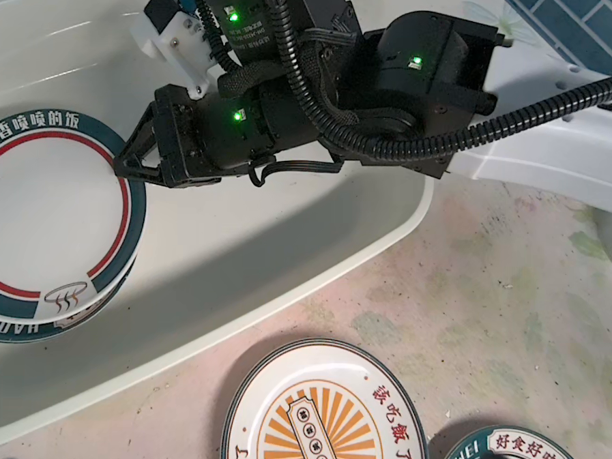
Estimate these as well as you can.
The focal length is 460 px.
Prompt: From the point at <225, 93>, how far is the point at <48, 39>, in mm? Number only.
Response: 257

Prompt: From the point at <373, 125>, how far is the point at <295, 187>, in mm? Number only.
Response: 234

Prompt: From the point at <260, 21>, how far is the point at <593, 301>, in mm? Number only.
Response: 491

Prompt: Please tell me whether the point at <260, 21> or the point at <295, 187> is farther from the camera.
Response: point at <295, 187>

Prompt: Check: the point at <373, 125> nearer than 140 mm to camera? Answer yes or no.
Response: No.

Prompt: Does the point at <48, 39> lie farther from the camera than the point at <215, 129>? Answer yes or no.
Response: Yes.

